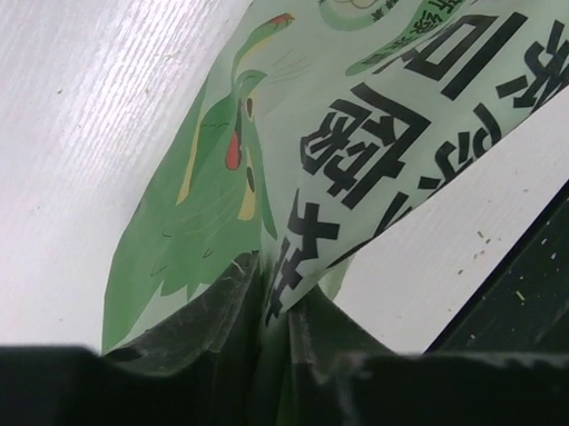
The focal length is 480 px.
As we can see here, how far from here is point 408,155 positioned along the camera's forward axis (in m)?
0.104

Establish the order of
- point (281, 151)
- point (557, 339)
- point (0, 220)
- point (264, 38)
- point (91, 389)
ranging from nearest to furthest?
point (91, 389), point (281, 151), point (264, 38), point (0, 220), point (557, 339)

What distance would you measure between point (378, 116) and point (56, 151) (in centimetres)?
21.6

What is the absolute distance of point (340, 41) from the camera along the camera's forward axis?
15.4 cm

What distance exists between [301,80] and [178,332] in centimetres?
9.2

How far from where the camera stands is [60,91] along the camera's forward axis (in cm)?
25.7

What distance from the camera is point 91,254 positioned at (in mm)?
293

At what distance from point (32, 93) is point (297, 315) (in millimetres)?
226

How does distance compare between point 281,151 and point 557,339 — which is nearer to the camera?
point 281,151

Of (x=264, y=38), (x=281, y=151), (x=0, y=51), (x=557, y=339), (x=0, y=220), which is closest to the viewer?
(x=281, y=151)

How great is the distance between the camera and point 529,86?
0.343 feet

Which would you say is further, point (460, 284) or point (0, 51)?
point (460, 284)

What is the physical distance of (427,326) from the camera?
34.0cm

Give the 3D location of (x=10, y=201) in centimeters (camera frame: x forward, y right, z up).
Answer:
(27.6, -15.7, 0.6)

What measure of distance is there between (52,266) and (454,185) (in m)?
0.253

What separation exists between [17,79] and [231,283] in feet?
0.677

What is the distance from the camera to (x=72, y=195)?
278mm

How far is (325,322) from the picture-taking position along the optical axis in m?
0.091

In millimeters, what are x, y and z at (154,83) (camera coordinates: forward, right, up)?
(261, -70, 70)

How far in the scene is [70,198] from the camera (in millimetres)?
279

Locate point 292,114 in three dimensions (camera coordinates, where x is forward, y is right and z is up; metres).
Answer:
(0.137, 0.002, 0.028)

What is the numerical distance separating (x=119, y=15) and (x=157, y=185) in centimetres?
9.0

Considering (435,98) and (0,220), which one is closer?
(435,98)
